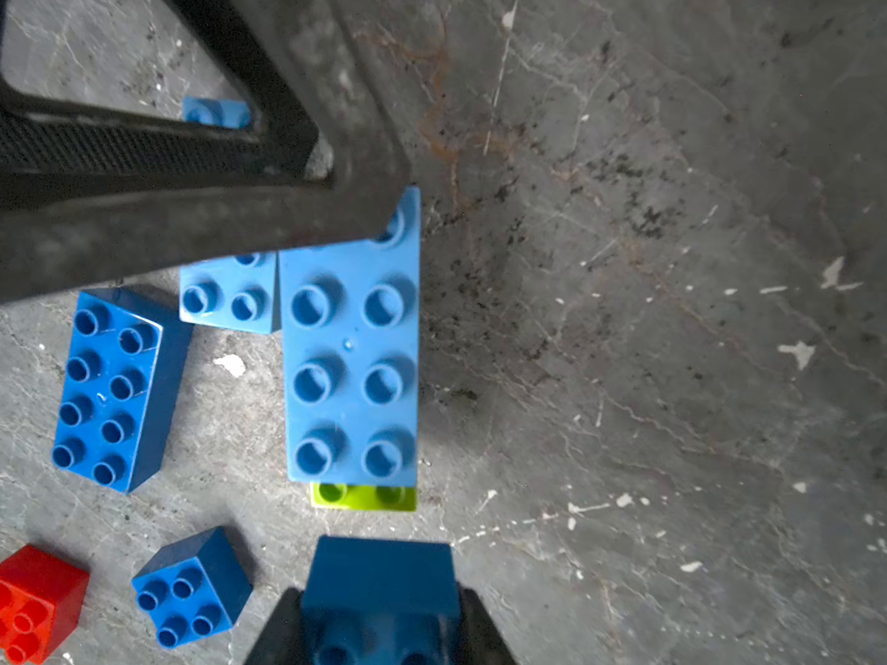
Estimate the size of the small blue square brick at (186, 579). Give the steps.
True size: about 3.8 cm
Edge pixels: (169, 544), (213, 634)
Apparent size = sqrt((213 - 169)^2 + (634 - 544)^2) = 100 px
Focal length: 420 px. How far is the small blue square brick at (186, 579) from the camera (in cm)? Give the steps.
Depth = focal length * true size / apparent size = 420 * 3.8 / 100 = 16.0 cm
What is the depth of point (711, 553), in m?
0.159
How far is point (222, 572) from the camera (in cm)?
16.9
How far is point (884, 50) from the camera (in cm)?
12.2
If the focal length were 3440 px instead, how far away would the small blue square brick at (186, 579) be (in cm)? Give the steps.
Depth = focal length * true size / apparent size = 3440 * 3.8 / 100 = 130.7 cm
